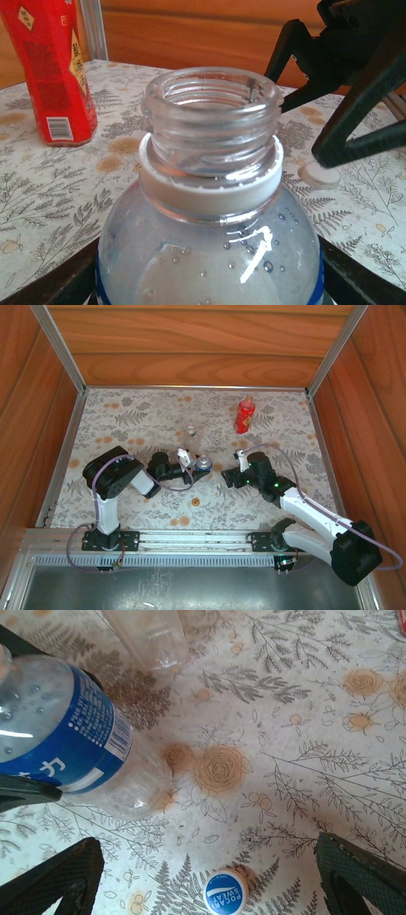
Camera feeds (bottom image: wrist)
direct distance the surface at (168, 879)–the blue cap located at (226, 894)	0.049 meters.
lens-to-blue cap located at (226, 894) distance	0.161 meters.
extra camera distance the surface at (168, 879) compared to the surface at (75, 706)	0.081 meters.
